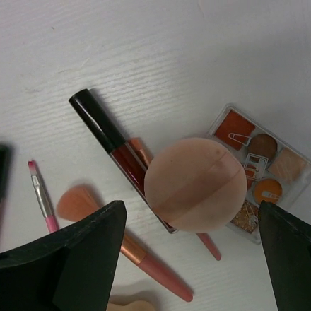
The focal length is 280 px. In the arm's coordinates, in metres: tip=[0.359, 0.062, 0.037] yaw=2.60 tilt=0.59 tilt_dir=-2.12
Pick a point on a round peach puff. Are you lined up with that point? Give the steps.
Round peach puff: pixel (194, 184)
Where the gripper would land: (190, 199)
Error right in the picture ≈ 0.002 m
Error up in the picture ≈ 0.009 m
Picture right, in the arm's axes = (cos(yaw), sin(yaw)) = (cos(2.60), sin(2.60)) = (-0.857, 0.516)
Picture up, in the arm's axes = (-sin(yaw), cos(yaw)) = (-0.516, -0.857)
Move = error right * picture right + error up * picture up = 0.002 * (-0.857, 0.516) + 0.009 * (-0.516, -0.857) = (-0.006, -0.007) m
Target = tip + move = (0.359, 0.062) + (-0.006, -0.007) = (0.353, 0.055) m
Length of the move = sqrt((-0.006)^2 + (-0.007)^2) = 0.009 m
Lined up (within 0.02 m)? 0.009 < 0.02, so yes
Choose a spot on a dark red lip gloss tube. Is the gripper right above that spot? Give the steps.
Dark red lip gloss tube: pixel (109, 138)
Where the gripper would land: (190, 199)
Error right in the picture ≈ -0.048 m
Error up in the picture ≈ 0.034 m
Picture right, in the arm's axes = (cos(yaw), sin(yaw)) = (cos(2.60), sin(2.60)) = (-0.857, 0.516)
Picture up, in the arm's axes = (-sin(yaw), cos(yaw)) = (-0.516, -0.857)
Move = error right * picture right + error up * picture up = -0.048 * (-0.857, 0.516) + 0.034 * (-0.516, -0.857) = (0.024, -0.054) m
Target = tip + move = (0.359, 0.062) + (0.024, -0.054) = (0.383, 0.008) m
Length of the move = sqrt(0.024^2 + (-0.054)^2) = 0.059 m
Lined up (within 0.02 m)? 0.059 >= 0.02, so no
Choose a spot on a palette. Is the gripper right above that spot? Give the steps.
Palette: pixel (280, 170)
Where the gripper would land: (190, 199)
Error right in the picture ≈ 0.056 m
Error up in the picture ≈ 0.012 m
Picture right, in the arm's axes = (cos(yaw), sin(yaw)) = (cos(2.60), sin(2.60)) = (-0.857, 0.516)
Picture up, in the arm's axes = (-sin(yaw), cos(yaw)) = (-0.516, -0.857)
Move = error right * picture right + error up * picture up = 0.056 * (-0.857, 0.516) + 0.012 * (-0.516, -0.857) = (-0.054, 0.019) m
Target = tip + move = (0.359, 0.062) + (-0.054, 0.019) = (0.305, 0.081) m
Length of the move = sqrt((-0.054)^2 + 0.019^2) = 0.057 m
Lined up (within 0.02 m)? 0.057 >= 0.02, so no
